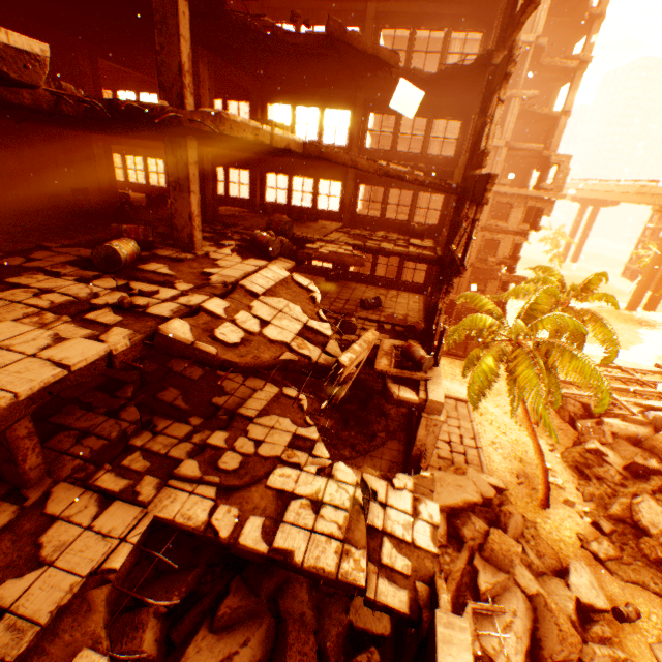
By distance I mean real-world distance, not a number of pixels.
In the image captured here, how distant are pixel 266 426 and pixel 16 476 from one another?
445cm

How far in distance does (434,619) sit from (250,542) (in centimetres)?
285

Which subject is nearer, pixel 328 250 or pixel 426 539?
pixel 426 539

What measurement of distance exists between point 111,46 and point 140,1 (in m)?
5.59

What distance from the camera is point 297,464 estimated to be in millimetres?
6922

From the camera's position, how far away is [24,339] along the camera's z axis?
4.10m

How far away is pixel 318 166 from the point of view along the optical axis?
16.3 metres

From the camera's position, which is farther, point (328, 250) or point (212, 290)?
point (328, 250)

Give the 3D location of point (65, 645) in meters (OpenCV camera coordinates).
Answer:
(-3.21, 3.81, 4.00)

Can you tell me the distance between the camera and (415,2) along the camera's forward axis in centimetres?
1303

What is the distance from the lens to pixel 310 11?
14117 mm

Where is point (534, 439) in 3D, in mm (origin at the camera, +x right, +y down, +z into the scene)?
(10717, 5700, 17453)

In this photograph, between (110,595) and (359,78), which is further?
(359,78)

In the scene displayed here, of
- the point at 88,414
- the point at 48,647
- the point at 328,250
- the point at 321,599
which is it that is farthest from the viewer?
the point at 328,250

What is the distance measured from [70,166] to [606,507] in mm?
29884

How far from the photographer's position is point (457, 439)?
21594mm

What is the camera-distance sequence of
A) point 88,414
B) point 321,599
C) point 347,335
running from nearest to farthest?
point 321,599 < point 88,414 < point 347,335

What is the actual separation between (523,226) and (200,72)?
25.5 meters

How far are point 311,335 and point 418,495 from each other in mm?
4001

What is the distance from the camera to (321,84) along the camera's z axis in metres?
14.2

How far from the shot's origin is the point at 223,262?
8141mm

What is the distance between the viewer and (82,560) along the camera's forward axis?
475 centimetres

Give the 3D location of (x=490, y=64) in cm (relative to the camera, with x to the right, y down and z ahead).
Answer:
(465, -775, 962)
